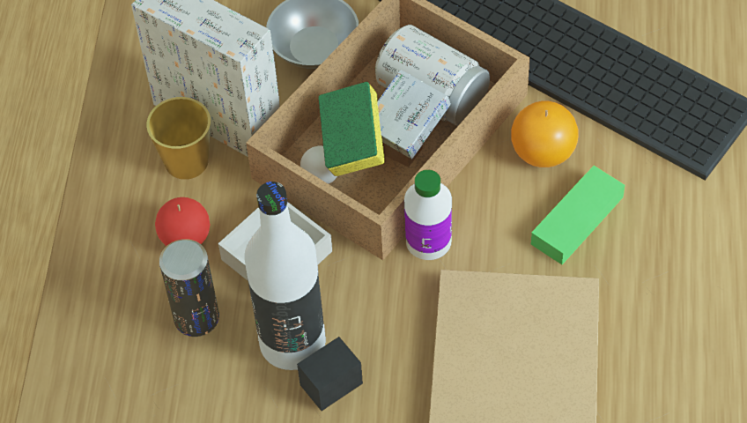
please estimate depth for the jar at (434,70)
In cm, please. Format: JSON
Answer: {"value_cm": 216}
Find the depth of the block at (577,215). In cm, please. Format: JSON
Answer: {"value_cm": 211}
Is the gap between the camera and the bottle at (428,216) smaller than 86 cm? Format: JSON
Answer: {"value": false}
